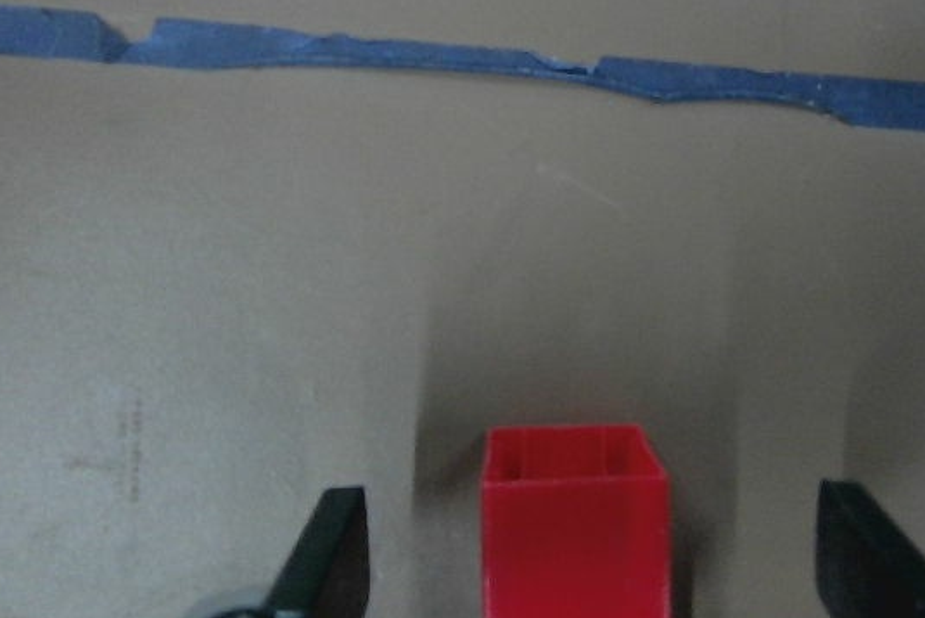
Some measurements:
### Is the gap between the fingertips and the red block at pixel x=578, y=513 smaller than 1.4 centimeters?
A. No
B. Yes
A

